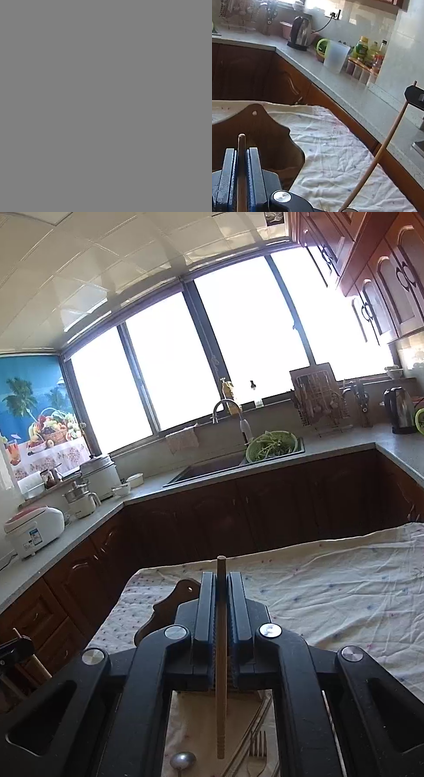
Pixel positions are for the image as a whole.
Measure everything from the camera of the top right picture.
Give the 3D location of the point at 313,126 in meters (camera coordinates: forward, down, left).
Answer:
(0.702, 0.065, 0.011)

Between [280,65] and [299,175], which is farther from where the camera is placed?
[280,65]

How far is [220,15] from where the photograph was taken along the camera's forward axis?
4.688 feet

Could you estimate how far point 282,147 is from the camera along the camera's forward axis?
0.353 metres

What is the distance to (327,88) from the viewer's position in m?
0.959

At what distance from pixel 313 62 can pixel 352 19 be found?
0.567 metres

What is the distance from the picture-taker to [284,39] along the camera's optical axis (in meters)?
1.681

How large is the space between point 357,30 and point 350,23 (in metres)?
0.103

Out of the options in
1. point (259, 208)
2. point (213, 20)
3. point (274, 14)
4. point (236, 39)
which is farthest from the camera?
point (274, 14)

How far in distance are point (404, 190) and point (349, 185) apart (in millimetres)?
233

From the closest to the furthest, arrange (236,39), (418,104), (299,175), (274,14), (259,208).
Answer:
1. (259,208)
2. (418,104)
3. (299,175)
4. (236,39)
5. (274,14)

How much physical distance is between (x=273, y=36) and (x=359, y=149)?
4.249 ft

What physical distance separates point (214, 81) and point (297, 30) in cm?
64.5

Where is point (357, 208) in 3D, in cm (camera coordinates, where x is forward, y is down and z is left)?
(45.4, 22.1, -10.4)

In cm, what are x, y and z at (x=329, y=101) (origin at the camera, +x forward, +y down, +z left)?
(94.7, -1.8, -4.8)

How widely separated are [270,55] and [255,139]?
1116mm

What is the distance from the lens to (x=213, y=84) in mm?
1245

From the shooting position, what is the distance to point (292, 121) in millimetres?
677

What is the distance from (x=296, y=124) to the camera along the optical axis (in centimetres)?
67.4

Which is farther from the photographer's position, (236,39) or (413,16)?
(236,39)

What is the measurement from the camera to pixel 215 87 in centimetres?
126.0

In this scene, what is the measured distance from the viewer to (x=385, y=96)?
1093 millimetres

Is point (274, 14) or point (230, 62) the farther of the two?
point (274, 14)
